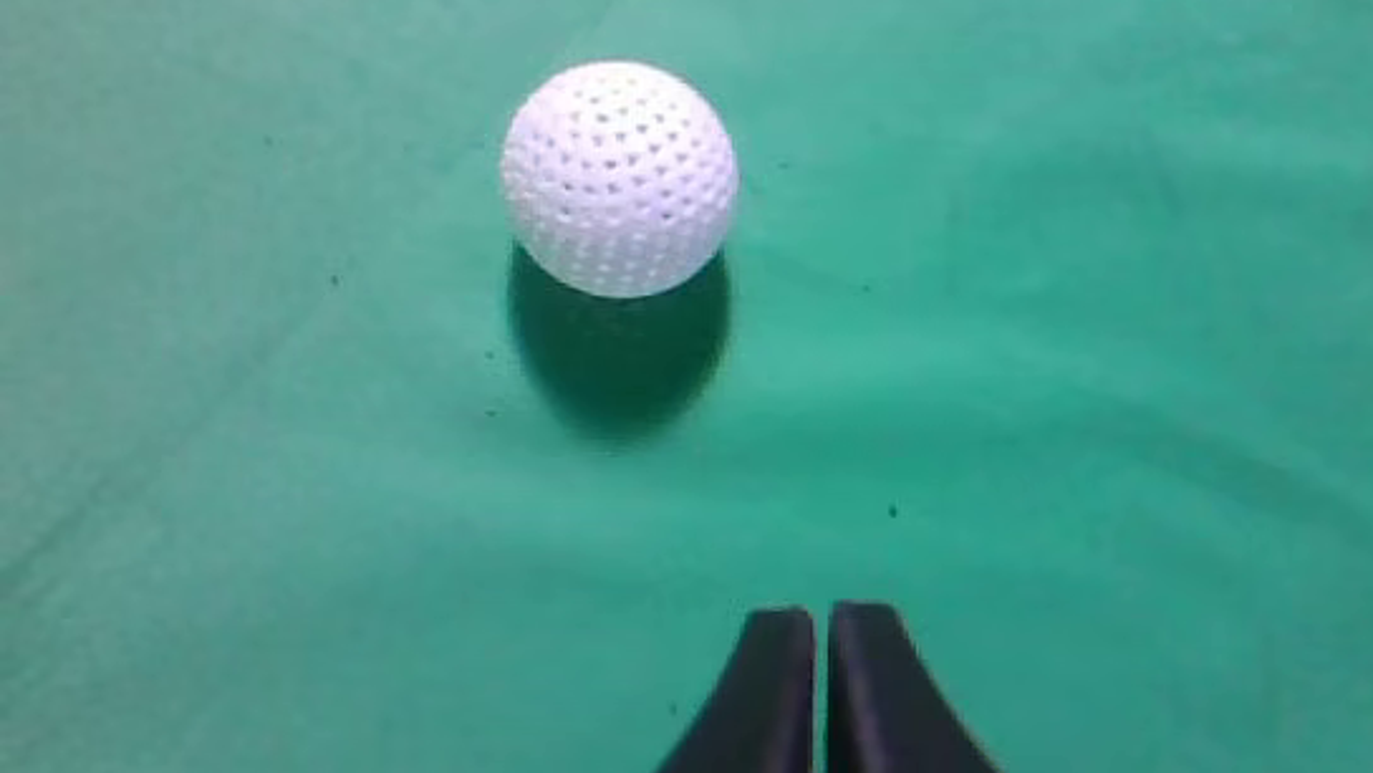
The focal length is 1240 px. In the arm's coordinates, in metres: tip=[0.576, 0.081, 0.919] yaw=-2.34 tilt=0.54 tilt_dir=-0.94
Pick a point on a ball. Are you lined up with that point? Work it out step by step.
Ball: at (619, 175)
Going straight down, the gripper lands at: (760, 645)
Error right in the image ≈ -0.026 m
Error up in the image ≈ 0.073 m
Image right, in the arm's axes = (cos(yaw), sin(yaw)) = (cos(-2.34), sin(-2.34)) = (-0.696, -0.718)
Image up, in the arm's axes = (-sin(yaw), cos(yaw)) = (0.718, -0.696)
Move = error right × image right + error up × image up = -0.026 × (-0.696, -0.718) + 0.073 × (0.718, -0.696) = (0.071, -0.032) m
New position = tip + move = (0.576, 0.081) + (0.071, -0.032) = (0.647, 0.049) m
Length of the move = √(0.071² + (-0.032)²) = 0.078 m
Lined up (within 0.02 m)? 0.078 ≥ 0.02, so no
